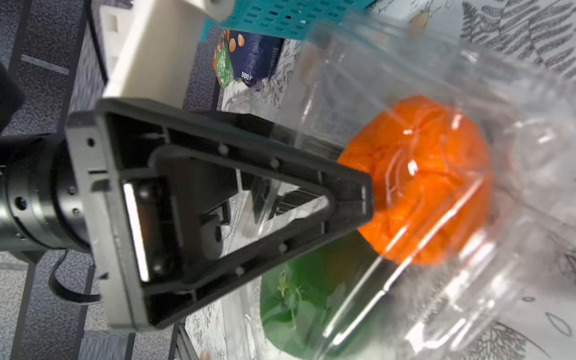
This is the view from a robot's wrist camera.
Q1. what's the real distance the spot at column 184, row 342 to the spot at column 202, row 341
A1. The distance is about 15.4cm.

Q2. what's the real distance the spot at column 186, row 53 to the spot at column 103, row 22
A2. The distance is about 4.1cm.

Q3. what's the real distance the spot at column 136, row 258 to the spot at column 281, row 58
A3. The distance is about 35.7cm.

